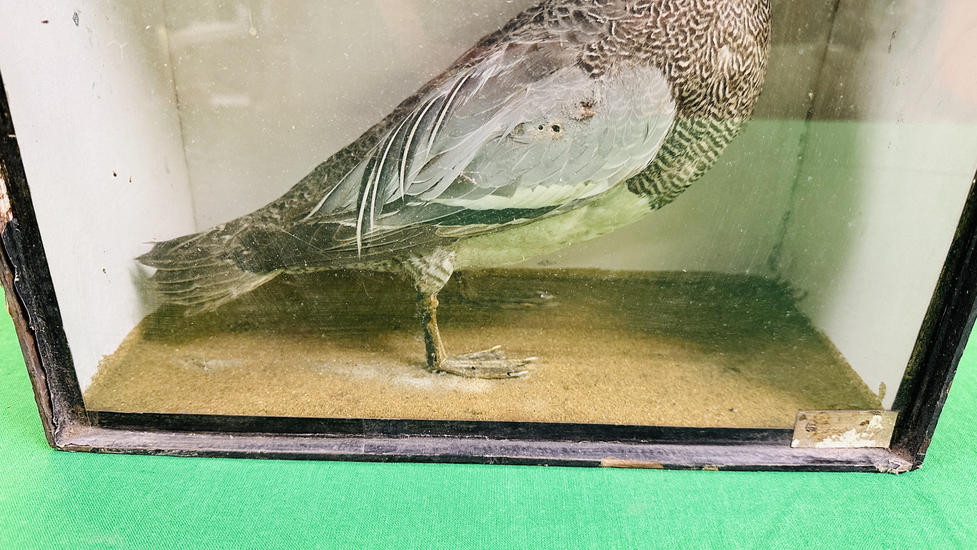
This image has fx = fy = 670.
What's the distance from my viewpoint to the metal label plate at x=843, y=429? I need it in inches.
10.5 inches
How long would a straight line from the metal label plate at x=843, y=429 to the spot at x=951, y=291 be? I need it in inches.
2.6 inches
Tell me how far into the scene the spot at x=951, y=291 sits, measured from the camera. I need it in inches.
9.8 inches
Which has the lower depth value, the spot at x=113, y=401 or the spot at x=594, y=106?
The spot at x=594, y=106
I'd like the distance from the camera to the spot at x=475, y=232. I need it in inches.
10.2 inches
